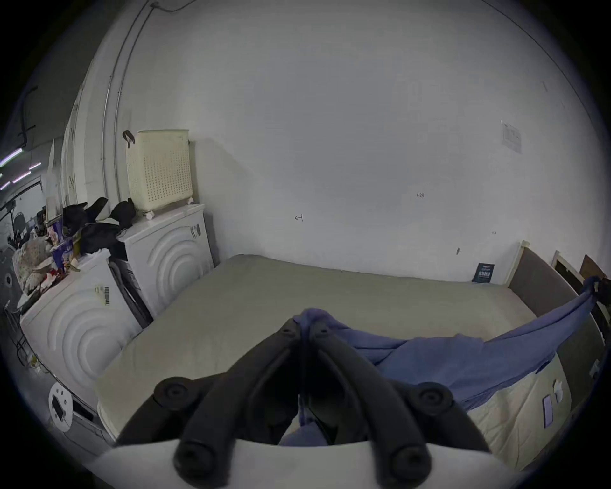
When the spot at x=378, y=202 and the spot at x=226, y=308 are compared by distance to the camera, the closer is the spot at x=226, y=308.
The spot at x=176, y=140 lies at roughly 765 mm from the camera.
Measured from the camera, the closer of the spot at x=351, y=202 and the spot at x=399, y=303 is the spot at x=399, y=303.
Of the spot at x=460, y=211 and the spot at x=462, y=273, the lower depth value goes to the spot at x=460, y=211.
